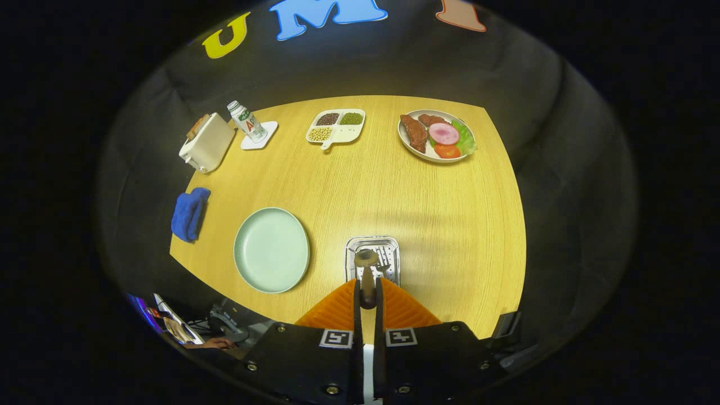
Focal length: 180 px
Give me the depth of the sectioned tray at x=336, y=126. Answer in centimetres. 47.1 centimetres
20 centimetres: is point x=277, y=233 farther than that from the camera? yes
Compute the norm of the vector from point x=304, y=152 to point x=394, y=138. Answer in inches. 9.8 inches
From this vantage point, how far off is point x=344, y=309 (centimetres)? 9.1 centimetres
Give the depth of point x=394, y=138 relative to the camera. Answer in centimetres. 44.5 centimetres
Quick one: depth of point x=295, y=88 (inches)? 20.8 inches
